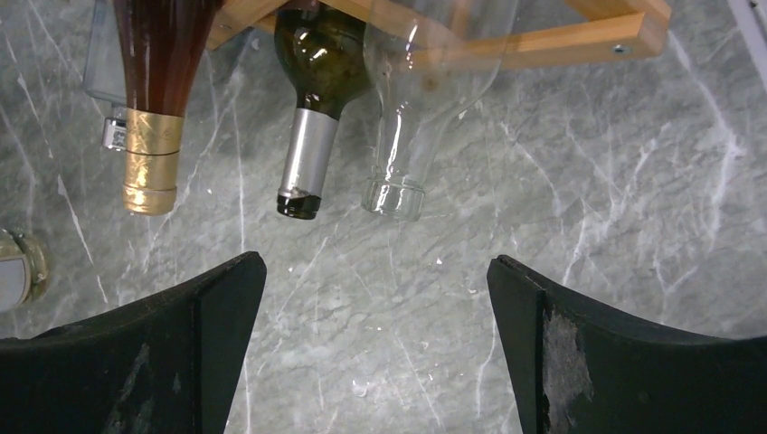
Compared with the fingertips, the wine bottle at (164, 26) sits off to the side by 11.4 centimeters to the left.
The forward distance from the fingertips along the gripper's pointing direction to the rack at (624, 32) is 5.8 centimeters.
Relative to my fingers, the rack is on my right.
